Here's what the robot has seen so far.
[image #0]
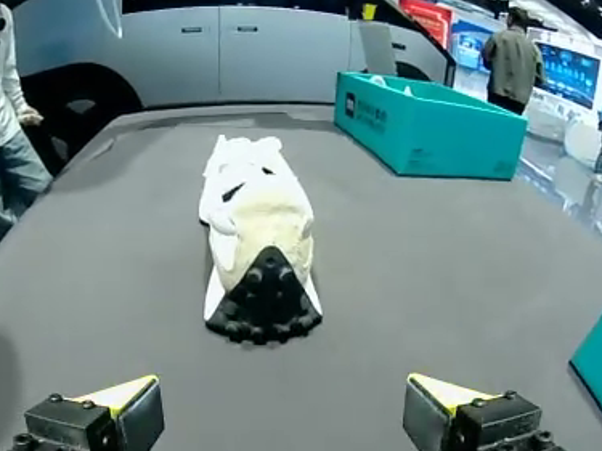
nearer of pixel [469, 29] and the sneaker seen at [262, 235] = sneaker seen at [262, 235]
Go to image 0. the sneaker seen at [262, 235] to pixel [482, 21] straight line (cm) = 640
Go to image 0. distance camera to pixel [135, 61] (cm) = 215
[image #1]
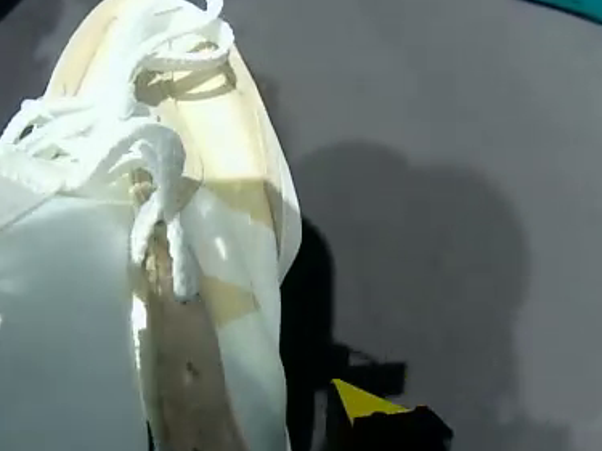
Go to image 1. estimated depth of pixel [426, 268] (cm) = 16
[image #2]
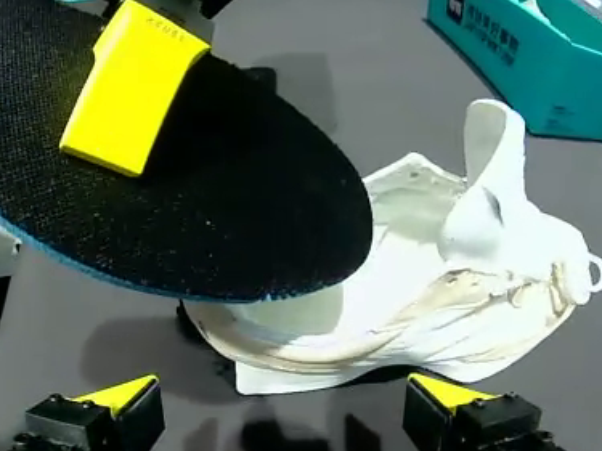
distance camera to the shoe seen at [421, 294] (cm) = 13
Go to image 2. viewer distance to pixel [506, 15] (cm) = 32
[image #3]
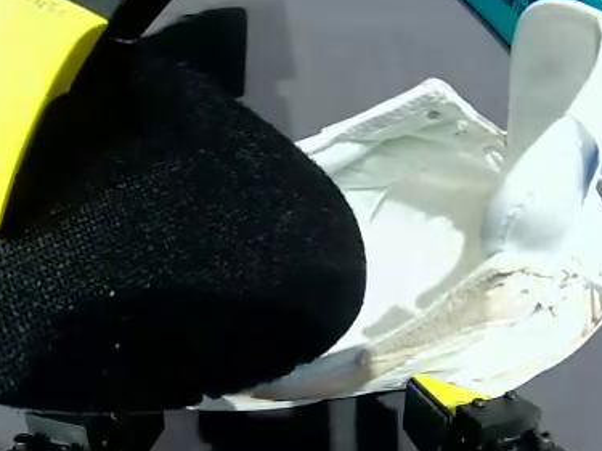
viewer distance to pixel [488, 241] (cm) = 7
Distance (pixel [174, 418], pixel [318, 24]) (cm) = 38
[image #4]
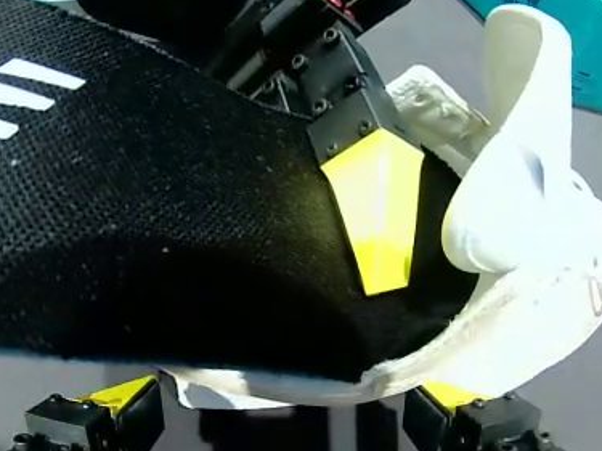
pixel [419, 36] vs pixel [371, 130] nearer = pixel [371, 130]
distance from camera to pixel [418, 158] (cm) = 9
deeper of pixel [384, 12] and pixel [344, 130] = pixel [384, 12]
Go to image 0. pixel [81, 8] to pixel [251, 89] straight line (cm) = 158
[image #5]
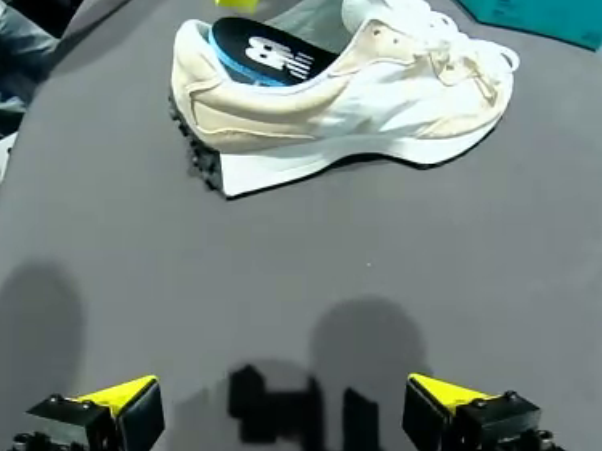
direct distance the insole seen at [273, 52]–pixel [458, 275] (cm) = 19
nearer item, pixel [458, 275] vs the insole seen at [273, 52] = insole seen at [273, 52]
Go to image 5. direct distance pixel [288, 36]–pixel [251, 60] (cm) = 5
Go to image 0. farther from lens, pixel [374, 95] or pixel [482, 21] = pixel [482, 21]
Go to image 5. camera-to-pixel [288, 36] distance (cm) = 20
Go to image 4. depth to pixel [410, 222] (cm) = 8
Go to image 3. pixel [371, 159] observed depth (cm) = 12
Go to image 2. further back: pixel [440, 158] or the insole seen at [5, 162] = pixel [440, 158]
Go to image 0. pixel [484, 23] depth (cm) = 449
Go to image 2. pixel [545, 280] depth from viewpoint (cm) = 16
